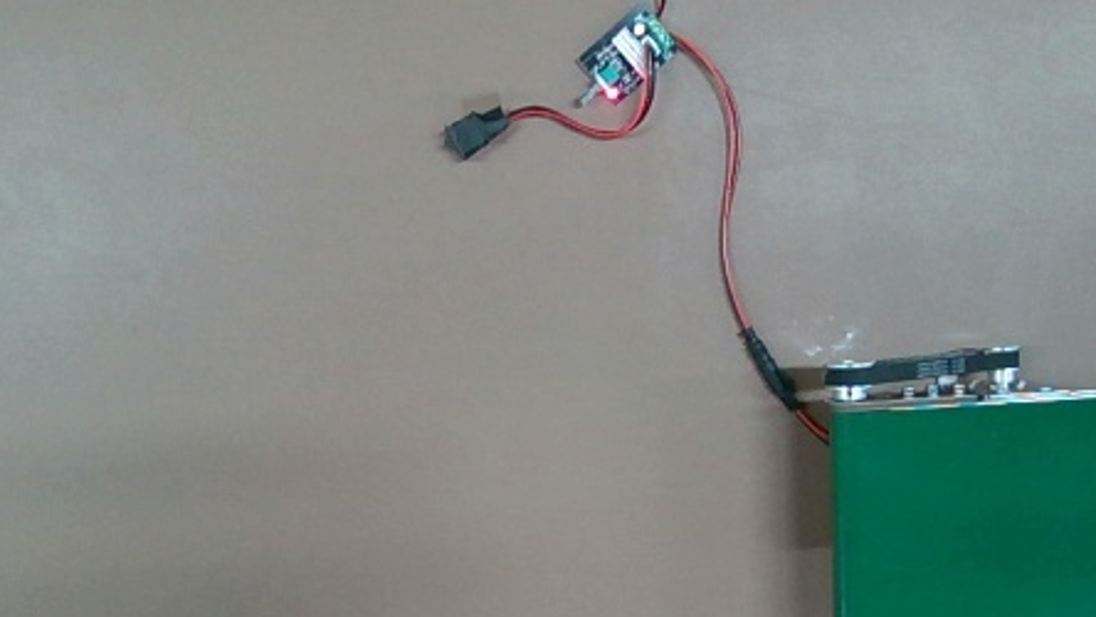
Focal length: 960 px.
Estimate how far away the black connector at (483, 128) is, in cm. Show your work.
Physical size ≈ 3.9 cm
Edges: (448, 146), (507, 117)
Size in pixels = sqrt((507 - 448)^2 + (146 - 117)^2) = 66 px
Depth = focal length * physical size / size in pixels = 960 * 3.9 / 66 = 56.7 cm
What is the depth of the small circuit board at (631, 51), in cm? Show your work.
Physical size ≈ 6.2 cm
Edges: (580, 96), (662, 25)
Size in pixels = sqrt((662 - 580)^2 + (96 - 25)^2) = 108 px
Depth = focal length * physical size / size in pixels = 960 * 6.2 / 108 = 55.1 cm
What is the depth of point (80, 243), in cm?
58.7
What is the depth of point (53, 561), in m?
0.620
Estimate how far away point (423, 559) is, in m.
0.620
